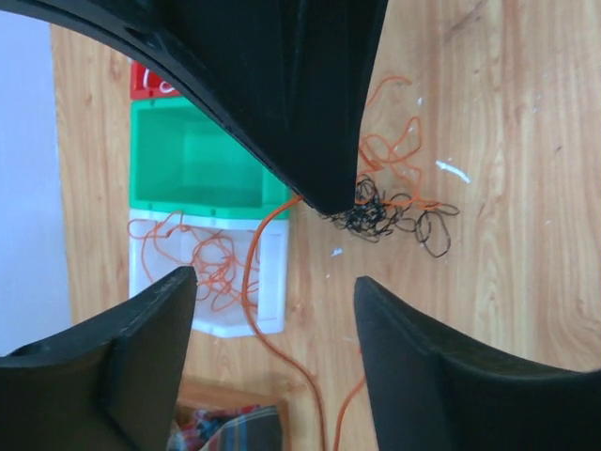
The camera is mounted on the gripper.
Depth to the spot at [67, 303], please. approximately 64.5 centimeters
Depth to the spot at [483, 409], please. approximately 5.5 centimeters
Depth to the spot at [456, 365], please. approximately 6.9 centimeters
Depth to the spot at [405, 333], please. approximately 9.1 centimeters
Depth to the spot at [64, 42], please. approximately 61.1 centimeters
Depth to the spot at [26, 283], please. approximately 58.9 centimeters
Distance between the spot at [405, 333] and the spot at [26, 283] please approximately 66.8 centimeters
